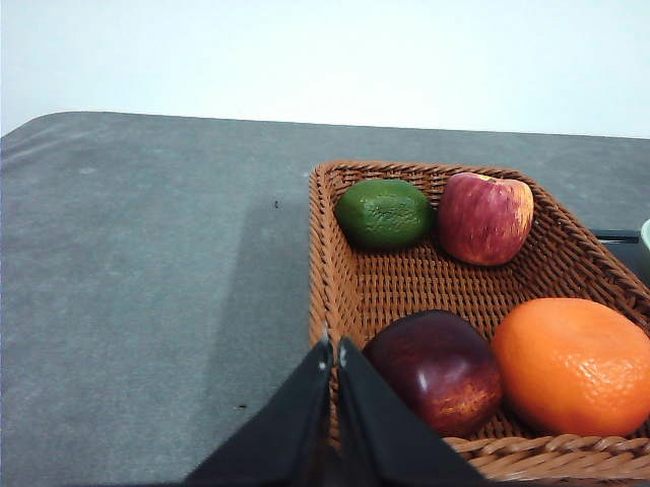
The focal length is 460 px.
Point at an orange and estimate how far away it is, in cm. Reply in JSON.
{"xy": [574, 365], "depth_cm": 21.1}
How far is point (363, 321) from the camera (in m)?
0.31
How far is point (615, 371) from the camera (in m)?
0.21
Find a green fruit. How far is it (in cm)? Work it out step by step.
Location: (384, 213)
Opposite edges: (384, 179), (384, 251)
Size in the image = 251 - 179 = 72 px
Real size ≈ 5.8 cm
Depth = focal length * real size / size in the image = 460 * 5.8 / 72 = 37.1 cm
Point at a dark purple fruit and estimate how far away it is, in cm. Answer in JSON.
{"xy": [437, 370], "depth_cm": 20.2}
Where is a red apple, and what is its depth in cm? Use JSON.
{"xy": [485, 217], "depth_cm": 33.9}
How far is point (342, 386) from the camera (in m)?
0.10
